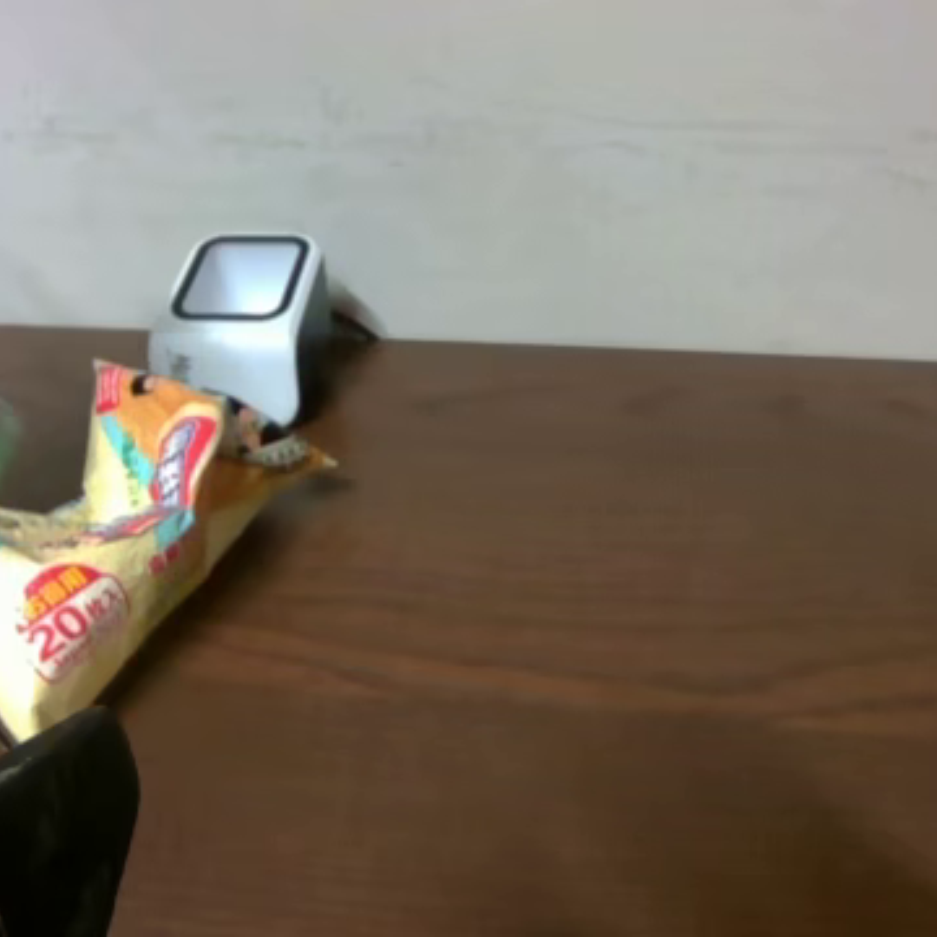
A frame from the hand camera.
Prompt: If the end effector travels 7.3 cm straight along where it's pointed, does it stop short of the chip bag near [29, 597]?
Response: yes

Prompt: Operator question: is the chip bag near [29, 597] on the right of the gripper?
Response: no

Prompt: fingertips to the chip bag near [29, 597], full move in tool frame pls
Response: left by 18.1 cm, down by 9.2 cm and forward by 17.3 cm

